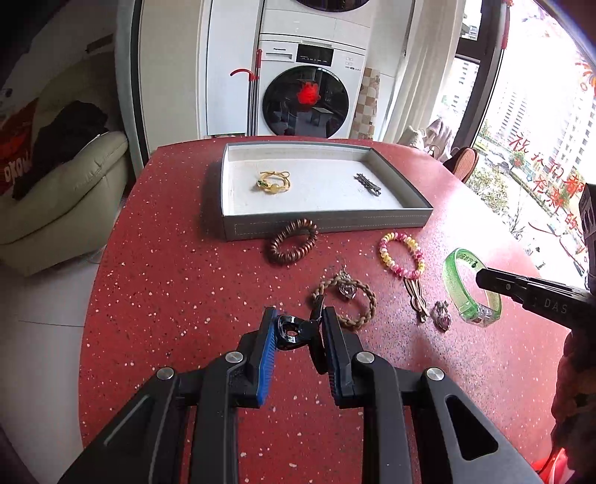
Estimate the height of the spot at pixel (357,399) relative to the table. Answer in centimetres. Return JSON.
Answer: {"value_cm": 11.4}
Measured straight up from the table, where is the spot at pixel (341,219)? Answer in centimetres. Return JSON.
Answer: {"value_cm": 2.3}
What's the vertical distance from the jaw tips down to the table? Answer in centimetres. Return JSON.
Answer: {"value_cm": 6.9}
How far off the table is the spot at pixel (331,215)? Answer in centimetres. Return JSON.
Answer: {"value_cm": 3.0}
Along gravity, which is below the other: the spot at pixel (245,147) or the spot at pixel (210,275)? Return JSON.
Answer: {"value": "spot at pixel (210,275)"}
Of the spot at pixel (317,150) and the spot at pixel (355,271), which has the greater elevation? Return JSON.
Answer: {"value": "spot at pixel (317,150)"}
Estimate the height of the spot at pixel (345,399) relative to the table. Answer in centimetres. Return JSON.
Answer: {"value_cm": 11.5}
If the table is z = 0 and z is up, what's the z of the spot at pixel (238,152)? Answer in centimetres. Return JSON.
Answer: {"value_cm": 2.0}
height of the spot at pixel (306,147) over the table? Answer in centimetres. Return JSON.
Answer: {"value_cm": 2.5}
